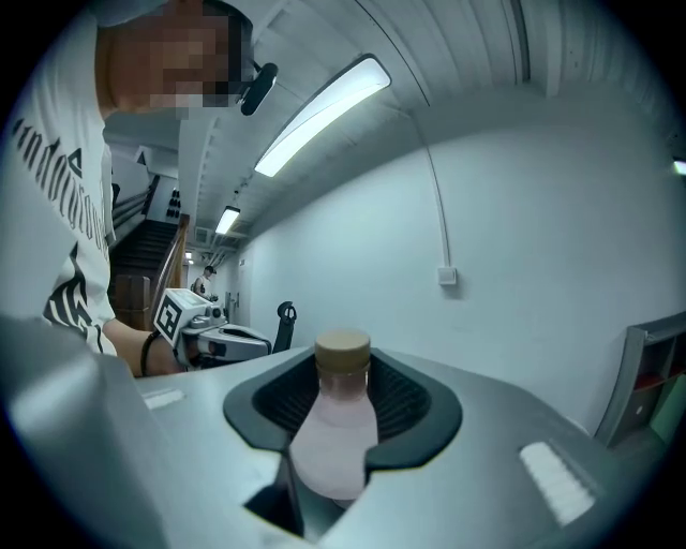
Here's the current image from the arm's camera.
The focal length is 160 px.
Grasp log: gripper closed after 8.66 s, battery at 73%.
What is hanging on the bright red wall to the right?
The wall is white, not red; it has a small white box with a conduit.
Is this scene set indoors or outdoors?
Indoors
Depth reading at the tan cap @ 343,351? (in centimeters)
About 8.1 cm
Which lies at the greater depth: the spot at 236,138 or the spot at 446,272?
The spot at 236,138
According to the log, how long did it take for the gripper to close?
The gripper closed after 8.66 s.
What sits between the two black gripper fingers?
A bottle with a tan cap
From the camera's point of view, is the spot at 306,295 or the spot at 392,209 farther away?
The spot at 306,295
please estimate depth for the spot at 215,153
(in centimeters)
About 122.0 cm
